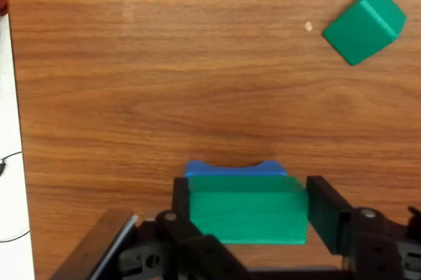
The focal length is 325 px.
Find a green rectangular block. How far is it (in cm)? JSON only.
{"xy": [249, 213], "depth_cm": 16.4}
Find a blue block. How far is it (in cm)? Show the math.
Location: (236, 170)
Edge pixels: (185, 169), (282, 167)
Apparent size = √((282 - 185)² + (169 - 167)²) = 97 px
Real size ≈ 6.0 cm
Depth = focal length · real size / apparent size = 325 · 6.0 / 97 = 20.1 cm
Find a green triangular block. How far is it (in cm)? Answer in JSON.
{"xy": [364, 31], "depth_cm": 18.0}
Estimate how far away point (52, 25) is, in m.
0.20
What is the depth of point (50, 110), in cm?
21.5
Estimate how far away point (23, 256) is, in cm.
106.6
